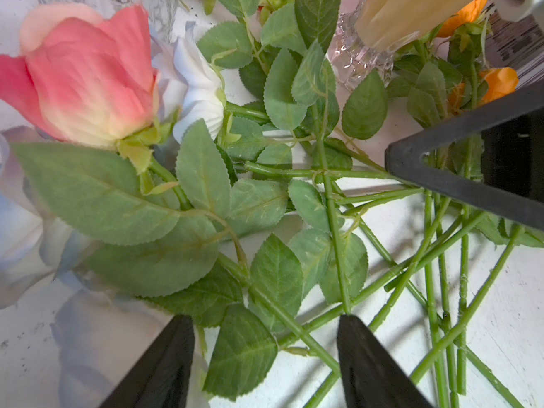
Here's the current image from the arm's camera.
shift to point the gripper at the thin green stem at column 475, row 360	Right: 16.7cm, down: 13.2cm
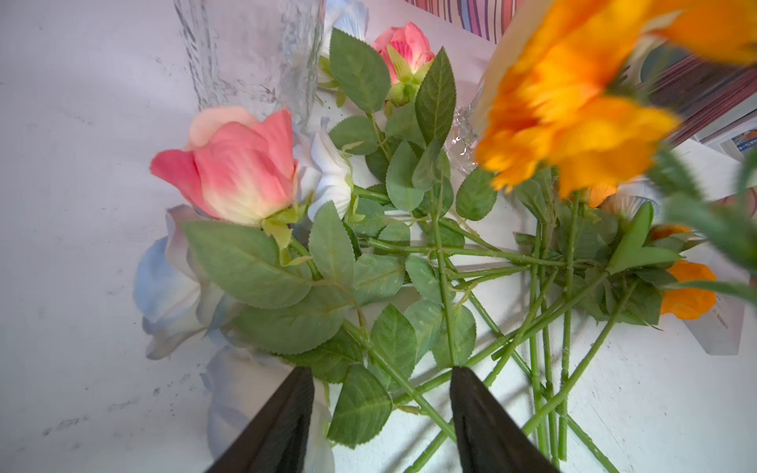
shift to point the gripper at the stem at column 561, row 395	Right: 14.6cm, down: 11.7cm
